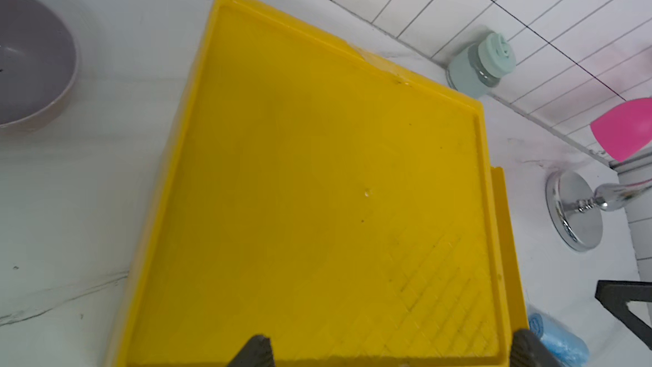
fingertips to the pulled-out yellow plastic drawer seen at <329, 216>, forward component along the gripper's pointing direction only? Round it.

9 cm along the approach axis.

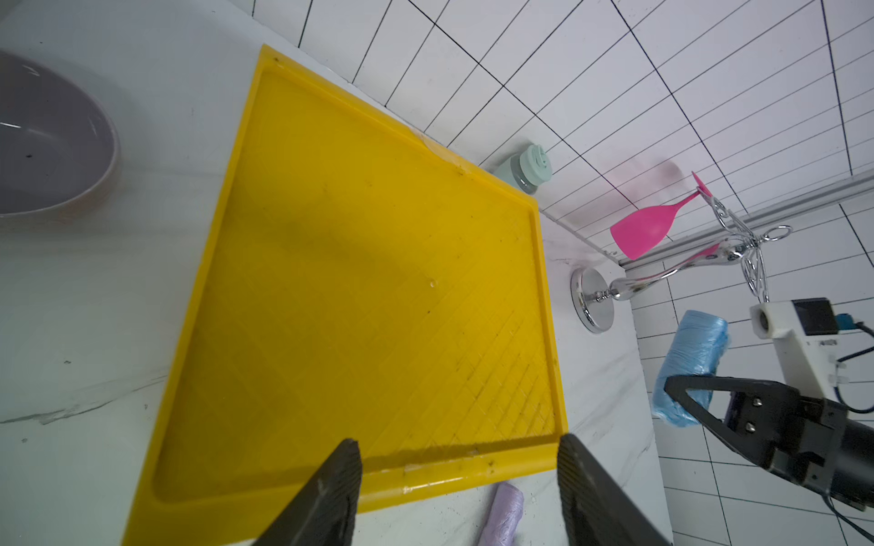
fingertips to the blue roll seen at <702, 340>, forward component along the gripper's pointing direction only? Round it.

18 cm along the approach axis.

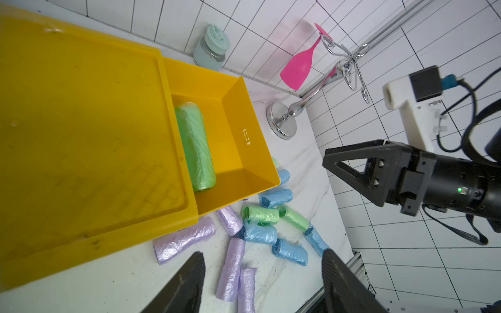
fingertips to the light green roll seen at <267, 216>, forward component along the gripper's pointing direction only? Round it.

29 cm along the approach axis.

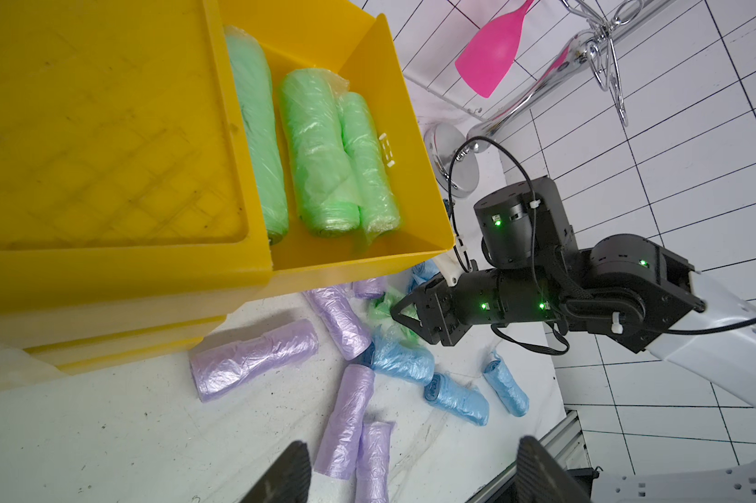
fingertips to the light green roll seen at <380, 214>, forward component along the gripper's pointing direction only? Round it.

16 cm along the approach axis.

